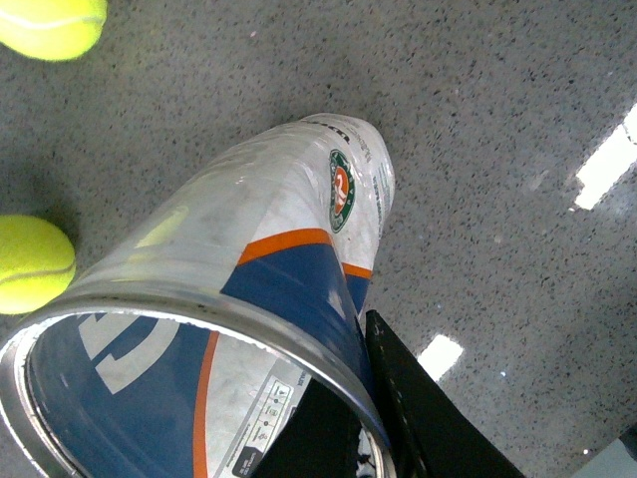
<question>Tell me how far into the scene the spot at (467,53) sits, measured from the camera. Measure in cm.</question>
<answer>23.6cm</answer>
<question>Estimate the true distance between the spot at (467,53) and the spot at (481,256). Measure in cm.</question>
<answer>12.9cm</answer>
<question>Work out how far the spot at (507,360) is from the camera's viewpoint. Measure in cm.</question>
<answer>28.7cm</answer>
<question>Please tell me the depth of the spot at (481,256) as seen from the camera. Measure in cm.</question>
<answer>26.9cm</answer>
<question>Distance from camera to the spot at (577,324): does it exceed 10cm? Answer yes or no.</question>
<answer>yes</answer>
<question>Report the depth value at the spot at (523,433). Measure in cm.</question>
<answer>30.2cm</answer>
